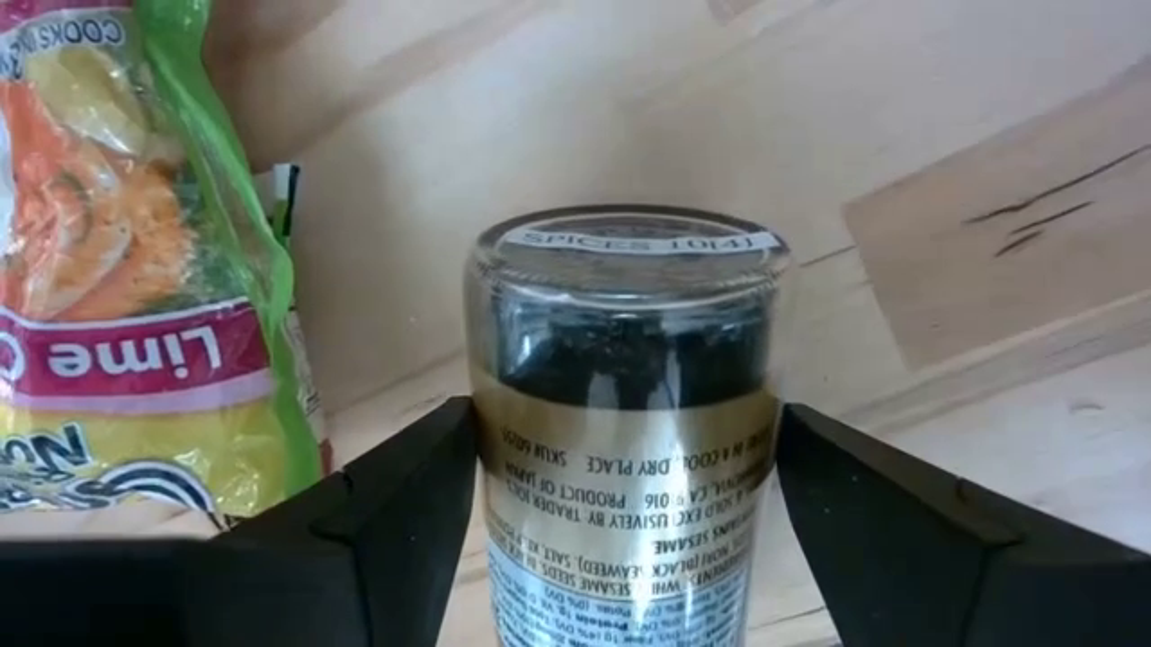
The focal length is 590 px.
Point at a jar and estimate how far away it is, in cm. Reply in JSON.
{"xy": [626, 398], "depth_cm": 8.3}
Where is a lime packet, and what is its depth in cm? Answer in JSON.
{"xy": [142, 272], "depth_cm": 10.8}
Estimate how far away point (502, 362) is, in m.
0.090
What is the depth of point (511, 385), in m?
0.089
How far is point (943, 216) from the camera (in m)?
0.113
